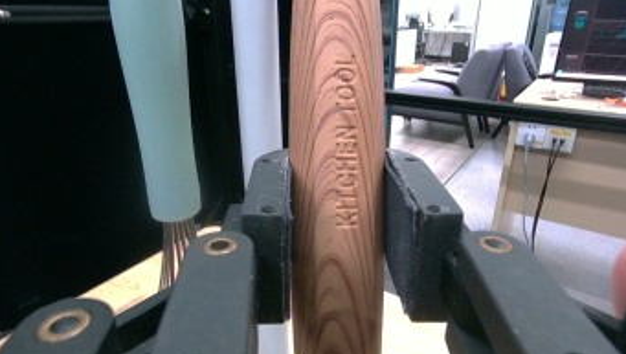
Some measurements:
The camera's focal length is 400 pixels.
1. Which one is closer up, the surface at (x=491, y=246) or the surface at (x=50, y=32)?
Comparing how far the surface at (x=491, y=246) and the surface at (x=50, y=32) are from the camera, the nearer is the surface at (x=491, y=246).
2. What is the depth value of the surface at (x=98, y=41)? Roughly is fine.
The surface at (x=98, y=41) lies at roughly 113 centimeters from the camera.
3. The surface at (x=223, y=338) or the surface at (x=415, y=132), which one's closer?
Between the surface at (x=223, y=338) and the surface at (x=415, y=132), the nearer to the camera turns out to be the surface at (x=223, y=338).
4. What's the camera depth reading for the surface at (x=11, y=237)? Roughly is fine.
The surface at (x=11, y=237) appears at a camera distance of 108 centimeters.
